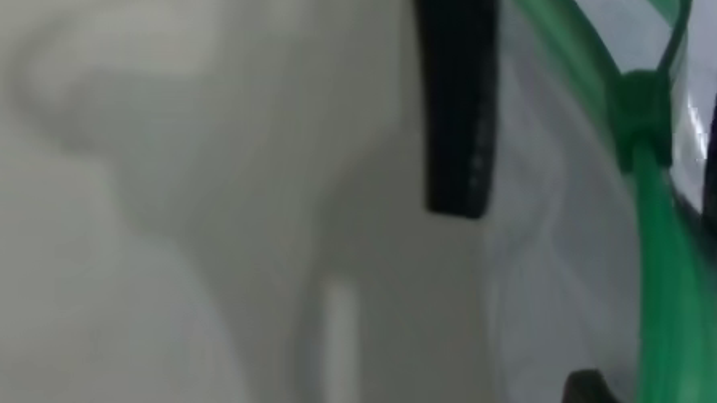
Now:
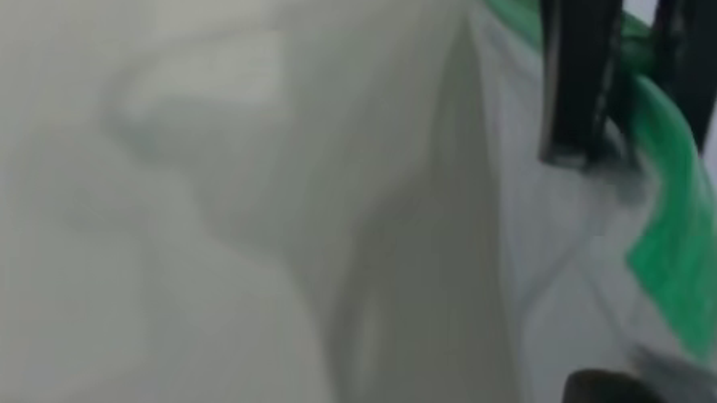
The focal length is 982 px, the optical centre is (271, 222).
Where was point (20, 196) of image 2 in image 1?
out of view
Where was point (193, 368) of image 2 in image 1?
[93, 377]
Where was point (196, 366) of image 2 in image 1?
[97, 375]
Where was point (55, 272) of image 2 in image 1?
out of view
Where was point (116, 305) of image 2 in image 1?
[2, 312]
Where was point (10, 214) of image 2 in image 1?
out of view
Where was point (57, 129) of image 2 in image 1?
out of view
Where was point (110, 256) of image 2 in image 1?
out of view
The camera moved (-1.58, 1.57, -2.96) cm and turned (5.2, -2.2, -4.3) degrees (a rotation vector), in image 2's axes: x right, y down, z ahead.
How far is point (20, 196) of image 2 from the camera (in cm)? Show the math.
Match in image 1: out of view, so can't triangulate
Estimated depth: about 28.3 cm
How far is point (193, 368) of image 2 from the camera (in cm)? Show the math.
Match in image 1: (93, 377)
Lens distortion: small
Corrected for the turn = (93, 377) rotated by (-5.2, 2.2, 4.3) degrees = (114, 456)
Parallax in y = 456 - 368 = 88 px
Pixels from centre = 456 - 222 = 234 px
Depth = (focal length * move down - pixels from centre * move ahead) / parallax = (982 * 1.57 - 234 * (-2.96)) / 88 = (1541.74 - (-692.64)) / 88 = 2234.38 / 88 = 25.4 cm
